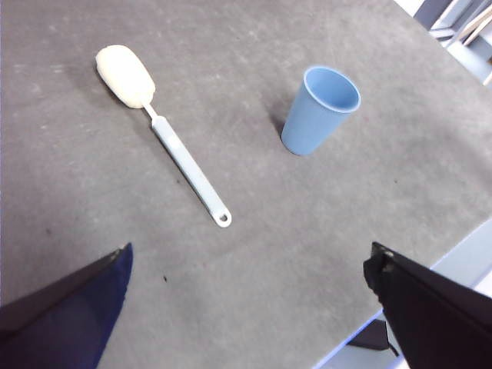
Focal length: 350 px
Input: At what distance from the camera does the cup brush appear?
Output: Around 43.9cm.
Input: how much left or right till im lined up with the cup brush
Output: Probably 10.8cm left.
